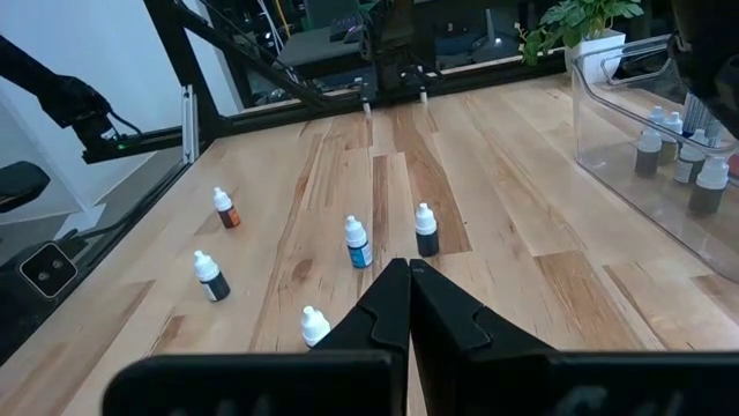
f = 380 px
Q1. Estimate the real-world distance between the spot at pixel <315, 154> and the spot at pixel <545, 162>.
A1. 0.323 m

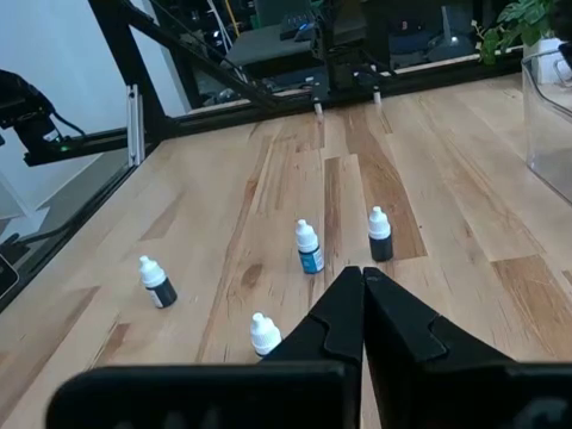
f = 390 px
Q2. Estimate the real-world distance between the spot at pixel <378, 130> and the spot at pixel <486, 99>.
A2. 0.182 m

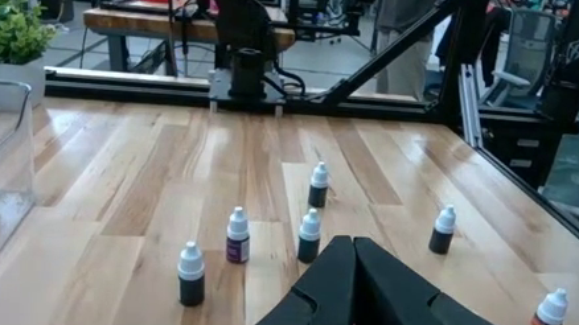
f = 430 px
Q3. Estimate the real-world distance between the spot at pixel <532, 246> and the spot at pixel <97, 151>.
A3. 0.509 m

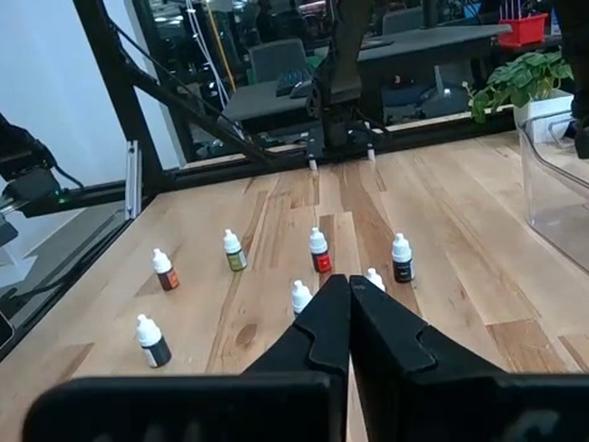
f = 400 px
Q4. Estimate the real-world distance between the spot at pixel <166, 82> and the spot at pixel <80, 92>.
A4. 2.620 m

